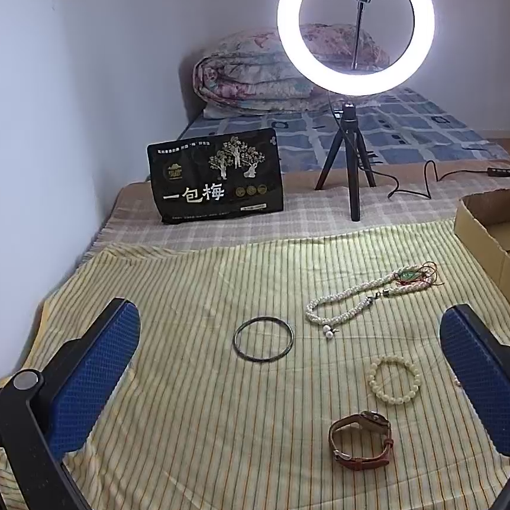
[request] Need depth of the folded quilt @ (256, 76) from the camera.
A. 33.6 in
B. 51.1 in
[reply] B
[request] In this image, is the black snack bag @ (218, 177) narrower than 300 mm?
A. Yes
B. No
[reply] A
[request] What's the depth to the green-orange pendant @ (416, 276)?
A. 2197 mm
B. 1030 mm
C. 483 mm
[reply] C
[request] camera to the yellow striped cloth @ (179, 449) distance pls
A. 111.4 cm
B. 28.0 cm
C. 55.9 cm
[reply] B
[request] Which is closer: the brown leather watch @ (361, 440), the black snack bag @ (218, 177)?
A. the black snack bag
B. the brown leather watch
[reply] B
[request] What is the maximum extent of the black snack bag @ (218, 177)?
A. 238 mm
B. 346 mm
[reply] A
